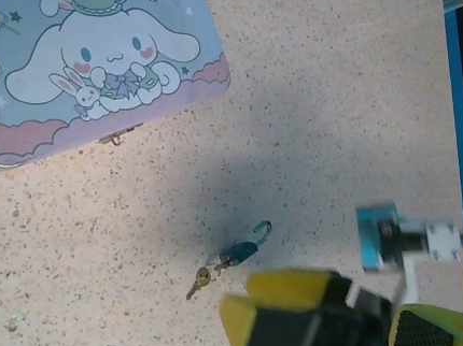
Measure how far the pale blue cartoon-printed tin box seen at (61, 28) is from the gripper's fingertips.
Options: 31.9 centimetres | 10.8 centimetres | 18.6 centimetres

18.6 centimetres

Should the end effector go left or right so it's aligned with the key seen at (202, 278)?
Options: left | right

right

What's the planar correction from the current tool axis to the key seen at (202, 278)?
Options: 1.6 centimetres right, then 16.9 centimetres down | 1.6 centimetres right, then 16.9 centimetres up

1.6 centimetres right, then 16.9 centimetres down

